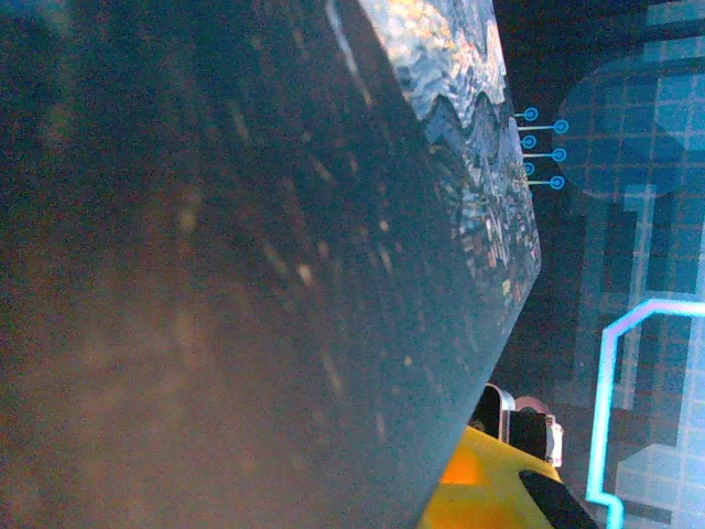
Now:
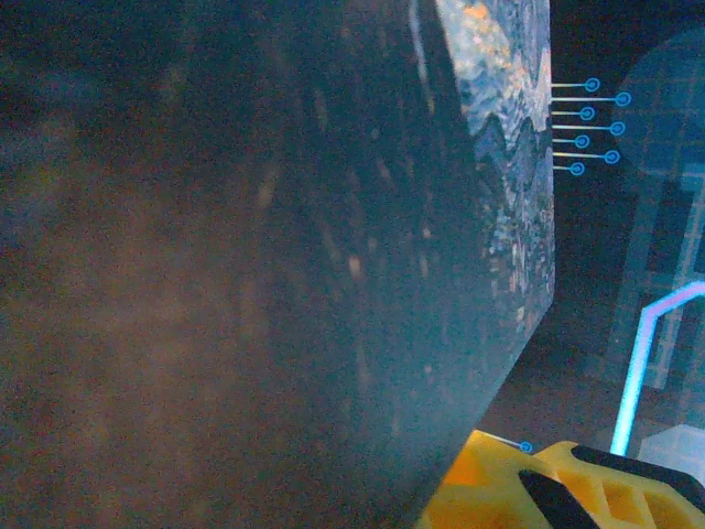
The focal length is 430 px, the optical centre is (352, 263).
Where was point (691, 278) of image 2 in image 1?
[645, 296]
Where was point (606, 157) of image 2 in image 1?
[551, 182]
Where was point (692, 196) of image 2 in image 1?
[636, 216]
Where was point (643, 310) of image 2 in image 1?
[604, 331]
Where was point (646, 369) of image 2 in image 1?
[613, 390]
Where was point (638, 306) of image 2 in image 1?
[598, 328]
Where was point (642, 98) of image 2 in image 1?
[579, 125]
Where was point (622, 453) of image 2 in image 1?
[600, 480]
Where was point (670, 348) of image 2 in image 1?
[633, 368]
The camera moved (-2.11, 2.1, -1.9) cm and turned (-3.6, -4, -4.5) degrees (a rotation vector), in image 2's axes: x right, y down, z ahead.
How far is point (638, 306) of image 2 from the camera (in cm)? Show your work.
Match in image 1: (598, 328)
Lens distortion: small
Corrected for the turn = (598, 328) rotated by (3.6, 4, 4.5) degrees = (632, 324)
Parallax in y = 324 − 306 = 18 px
Pixels from centre = 324 − 263 = 61 px
Depth = (focal length × move down − pixels from centre × move ahead) ÷ parallax = (430 × 2.1 − 61 × (-1.9)) ÷ 18 = (903 − (-115.9)) ÷ 18 = 1018.9 ÷ 18 = 56.6 cm
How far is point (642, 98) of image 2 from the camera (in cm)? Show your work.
Match in image 1: (579, 125)
Lens distortion: small
Corrected for the turn = (579, 125) rotated by (3.6, 4, 4.5) degrees = (637, 109)
Parallax in y = 109 − 98 = 11 px
Pixels from centre = 109 − 263 = -154 px
Depth = (focal length × move down − pixels from centre × move ahead) ÷ parallax = (430 × 2.1 − (-154) × (-1.9)) ÷ 11 = (903 − 292.6) ÷ 11 = 610.4 ÷ 11 = 55.5 cm
